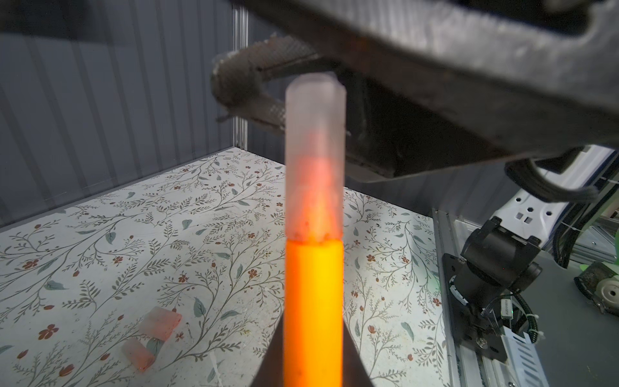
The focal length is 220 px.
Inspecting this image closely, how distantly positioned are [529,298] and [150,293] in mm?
677

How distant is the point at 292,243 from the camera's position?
0.175 feet

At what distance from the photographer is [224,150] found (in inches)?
32.31

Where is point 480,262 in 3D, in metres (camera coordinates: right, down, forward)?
(0.263, 0.098, 0.334)

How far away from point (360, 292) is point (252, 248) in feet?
0.69

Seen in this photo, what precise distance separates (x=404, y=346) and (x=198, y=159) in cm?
77.8

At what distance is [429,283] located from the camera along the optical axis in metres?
0.42

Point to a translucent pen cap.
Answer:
[315, 150]

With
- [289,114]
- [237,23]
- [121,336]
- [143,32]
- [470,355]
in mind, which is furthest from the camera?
[237,23]

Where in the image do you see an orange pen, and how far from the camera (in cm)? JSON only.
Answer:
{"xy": [313, 301], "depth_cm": 5.2}

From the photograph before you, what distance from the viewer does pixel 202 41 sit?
613 millimetres

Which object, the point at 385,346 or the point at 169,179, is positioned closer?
the point at 385,346

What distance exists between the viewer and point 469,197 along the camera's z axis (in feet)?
2.05

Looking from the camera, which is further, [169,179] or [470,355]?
[169,179]

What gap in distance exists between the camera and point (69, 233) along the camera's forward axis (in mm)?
378

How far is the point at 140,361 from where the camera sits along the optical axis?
24.7 cm

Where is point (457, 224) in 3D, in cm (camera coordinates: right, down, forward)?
(42.0, 8.1, 61.6)

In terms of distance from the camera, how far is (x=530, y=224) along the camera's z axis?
310mm

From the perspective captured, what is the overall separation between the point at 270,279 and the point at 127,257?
23.8 centimetres
